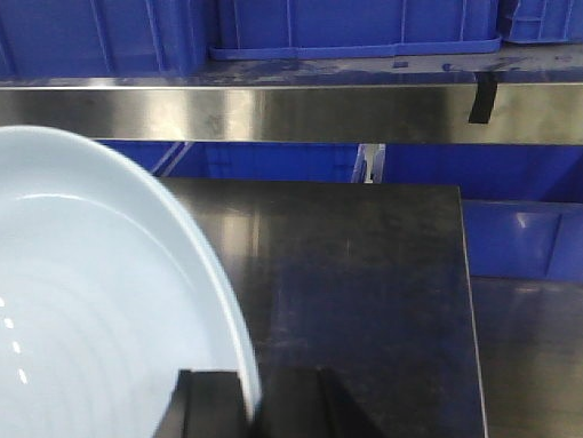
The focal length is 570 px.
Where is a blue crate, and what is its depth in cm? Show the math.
Pixel: (258, 29)
Edge pixels: (221, 29), (495, 29)
Apparent size = 495 - 221 = 274 px
Real size ≈ 32.8 cm
Distance = focal length × real size / apparent size = 570 × 32.8 / 274 = 68.2 cm
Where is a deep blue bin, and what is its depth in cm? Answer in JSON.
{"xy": [528, 22], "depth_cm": 68.6}
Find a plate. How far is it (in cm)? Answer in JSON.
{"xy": [55, 288], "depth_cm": 16.5}
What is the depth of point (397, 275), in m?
0.481
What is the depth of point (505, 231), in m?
1.082
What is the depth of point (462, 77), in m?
0.571
